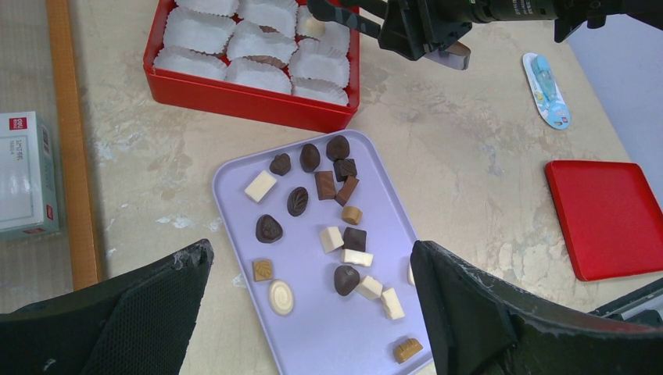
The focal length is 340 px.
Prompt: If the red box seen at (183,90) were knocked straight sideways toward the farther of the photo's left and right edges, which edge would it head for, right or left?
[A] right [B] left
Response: [A] right

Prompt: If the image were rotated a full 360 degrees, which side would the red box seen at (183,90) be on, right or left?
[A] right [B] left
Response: [B] left

